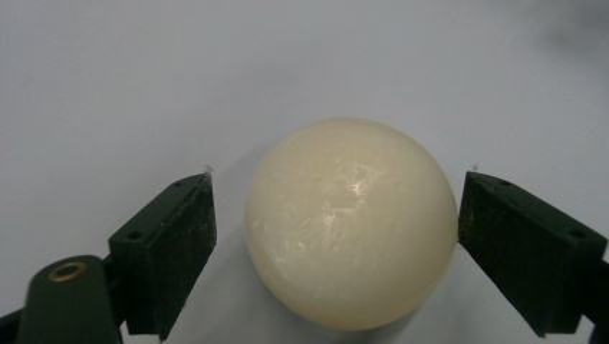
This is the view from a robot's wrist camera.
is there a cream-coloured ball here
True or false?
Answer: True
